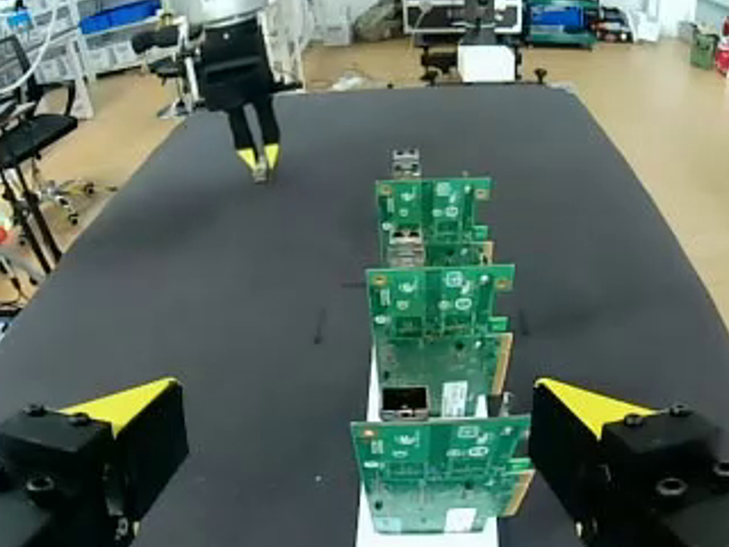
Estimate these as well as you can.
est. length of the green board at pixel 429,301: 5.7 centimeters.
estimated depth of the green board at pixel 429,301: 21.6 centimeters.
